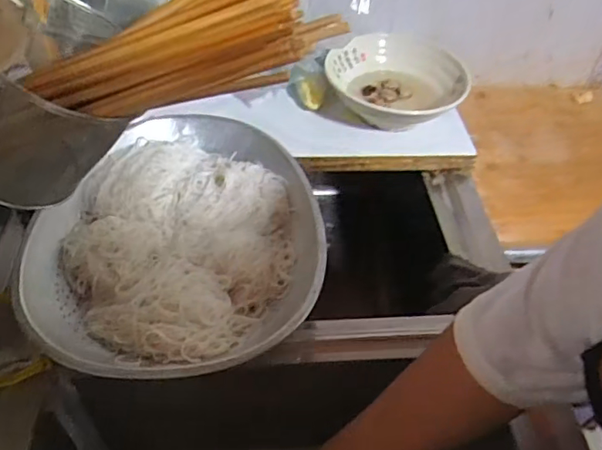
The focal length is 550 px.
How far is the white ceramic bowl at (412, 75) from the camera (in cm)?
79.2
